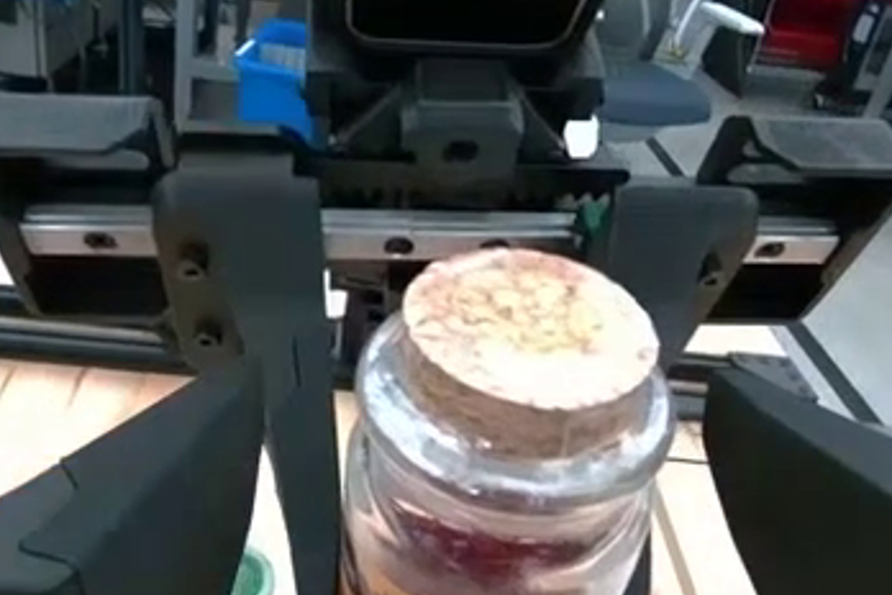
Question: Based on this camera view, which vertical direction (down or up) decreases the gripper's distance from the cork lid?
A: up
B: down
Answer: A

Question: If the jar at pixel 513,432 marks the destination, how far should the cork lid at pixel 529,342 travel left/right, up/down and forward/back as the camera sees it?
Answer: left 0.3 centimetres, down 0.9 centimetres, back 0.6 centimetres

